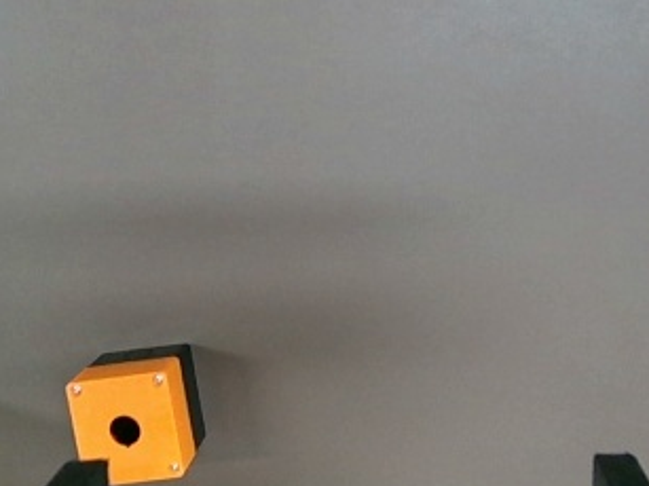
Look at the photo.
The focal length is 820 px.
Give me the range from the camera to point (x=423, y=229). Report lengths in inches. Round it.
Its depth is about 24 in.
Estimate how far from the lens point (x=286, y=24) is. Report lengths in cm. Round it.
59 cm from the camera.
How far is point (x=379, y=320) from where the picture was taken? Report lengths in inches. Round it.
Approximately 25 in.
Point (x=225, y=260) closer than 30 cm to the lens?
Nope.
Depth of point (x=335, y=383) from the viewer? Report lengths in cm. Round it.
It's roughly 64 cm from the lens.
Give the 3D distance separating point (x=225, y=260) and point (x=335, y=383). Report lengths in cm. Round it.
Estimated: 13 cm.
